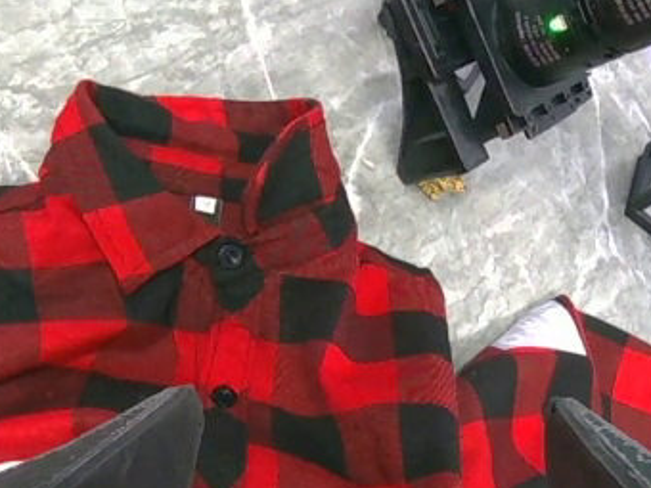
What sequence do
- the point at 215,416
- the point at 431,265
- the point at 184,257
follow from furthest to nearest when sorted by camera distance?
the point at 431,265 → the point at 184,257 → the point at 215,416

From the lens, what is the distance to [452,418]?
1.086 ft

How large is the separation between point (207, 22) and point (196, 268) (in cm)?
16.6

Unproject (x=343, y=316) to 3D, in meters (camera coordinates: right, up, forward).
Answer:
(0.010, -0.037, 0.376)

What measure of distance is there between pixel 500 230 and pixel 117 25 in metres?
0.27

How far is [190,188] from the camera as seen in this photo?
0.42m

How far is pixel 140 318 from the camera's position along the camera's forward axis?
14.16 inches

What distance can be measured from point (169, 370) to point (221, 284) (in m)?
0.05

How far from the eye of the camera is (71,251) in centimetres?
36.4

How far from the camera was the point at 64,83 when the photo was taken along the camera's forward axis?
0.42 metres

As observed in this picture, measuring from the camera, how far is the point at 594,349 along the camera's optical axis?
0.49 metres

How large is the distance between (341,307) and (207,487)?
10.9 cm

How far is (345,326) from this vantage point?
1.234 ft

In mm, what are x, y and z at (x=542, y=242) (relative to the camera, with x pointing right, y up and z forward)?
(152, 1, 516)

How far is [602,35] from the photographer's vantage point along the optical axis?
0.36 m

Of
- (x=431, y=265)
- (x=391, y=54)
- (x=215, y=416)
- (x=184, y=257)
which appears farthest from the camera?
(x=391, y=54)

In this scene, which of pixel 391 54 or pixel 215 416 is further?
pixel 391 54

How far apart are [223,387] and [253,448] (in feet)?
0.14

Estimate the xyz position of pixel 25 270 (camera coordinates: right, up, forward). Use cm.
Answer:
(-13.4, -1.3, 35.1)

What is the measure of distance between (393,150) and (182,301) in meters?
0.18

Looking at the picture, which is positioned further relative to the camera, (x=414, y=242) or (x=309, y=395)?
(x=414, y=242)

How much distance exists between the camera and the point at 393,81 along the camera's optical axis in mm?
517

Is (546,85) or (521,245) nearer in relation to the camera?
(546,85)
